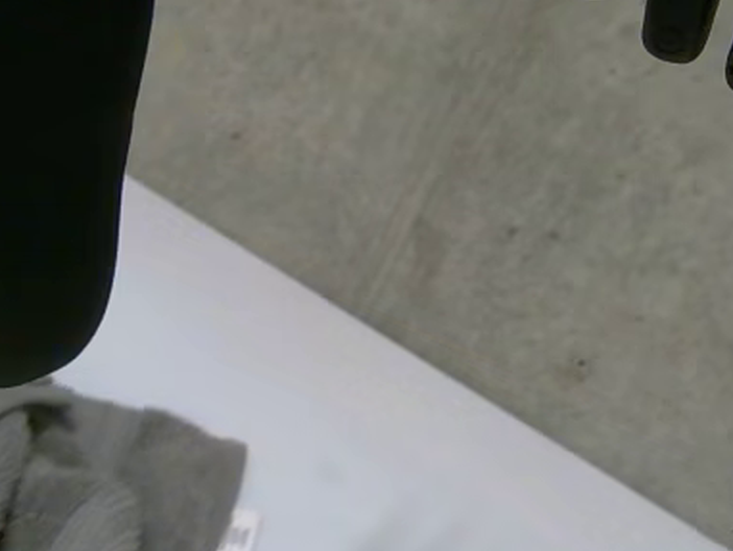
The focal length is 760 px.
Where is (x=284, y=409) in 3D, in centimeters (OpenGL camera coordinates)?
(-5.9, -9.9, -56.8)

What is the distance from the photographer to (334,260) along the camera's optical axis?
2.533 feet

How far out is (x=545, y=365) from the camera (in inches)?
27.14

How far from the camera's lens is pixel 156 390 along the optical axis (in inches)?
20.78

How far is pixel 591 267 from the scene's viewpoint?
66.0cm

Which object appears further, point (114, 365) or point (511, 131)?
point (511, 131)

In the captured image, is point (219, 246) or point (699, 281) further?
point (219, 246)

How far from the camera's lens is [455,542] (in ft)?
1.611

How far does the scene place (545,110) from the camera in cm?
66.0

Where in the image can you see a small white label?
(236, 542)

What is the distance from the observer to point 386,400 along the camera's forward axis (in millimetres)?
640

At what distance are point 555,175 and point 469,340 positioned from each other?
0.176m

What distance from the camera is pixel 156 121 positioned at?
847mm

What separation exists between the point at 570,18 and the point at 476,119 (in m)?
0.121

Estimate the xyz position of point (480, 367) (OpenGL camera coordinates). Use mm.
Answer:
(110, -88, -717)

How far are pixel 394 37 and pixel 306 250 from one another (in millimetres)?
229

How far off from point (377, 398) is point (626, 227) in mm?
261
